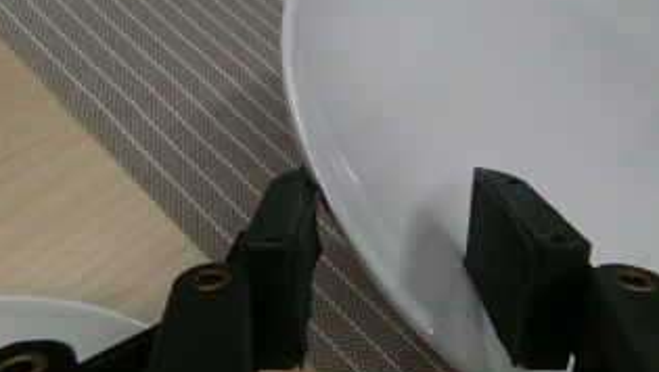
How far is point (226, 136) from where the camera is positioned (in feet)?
0.773

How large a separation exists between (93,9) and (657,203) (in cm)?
29.2

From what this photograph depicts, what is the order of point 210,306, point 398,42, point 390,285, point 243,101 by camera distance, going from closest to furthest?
point 210,306 < point 390,285 < point 398,42 < point 243,101

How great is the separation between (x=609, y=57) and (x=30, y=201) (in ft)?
0.796

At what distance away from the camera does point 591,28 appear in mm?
173

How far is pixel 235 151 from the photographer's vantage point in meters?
0.232

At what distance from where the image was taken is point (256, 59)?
0.890 ft

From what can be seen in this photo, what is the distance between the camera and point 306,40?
0.105 metres

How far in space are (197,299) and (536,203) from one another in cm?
6.0

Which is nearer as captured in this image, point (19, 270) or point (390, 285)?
point (390, 285)

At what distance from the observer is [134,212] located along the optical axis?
204 mm

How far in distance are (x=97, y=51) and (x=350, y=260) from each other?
17.5cm

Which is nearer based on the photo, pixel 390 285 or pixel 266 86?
pixel 390 285

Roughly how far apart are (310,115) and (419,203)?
0.031m

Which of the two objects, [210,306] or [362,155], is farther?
[362,155]

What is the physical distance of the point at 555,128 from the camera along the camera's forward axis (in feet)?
0.477

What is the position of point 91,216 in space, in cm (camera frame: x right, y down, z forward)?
(-10.1, 1.3, 19.9)

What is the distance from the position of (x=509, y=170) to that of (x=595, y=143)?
4.7 cm

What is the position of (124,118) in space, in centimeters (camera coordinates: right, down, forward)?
(-10.0, -3.3, 22.9)

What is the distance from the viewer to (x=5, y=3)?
256mm

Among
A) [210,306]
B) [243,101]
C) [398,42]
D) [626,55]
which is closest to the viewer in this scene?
[210,306]

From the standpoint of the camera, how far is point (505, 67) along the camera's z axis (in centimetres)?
15.1

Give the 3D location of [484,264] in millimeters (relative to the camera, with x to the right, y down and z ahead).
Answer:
(31, 16, 89)
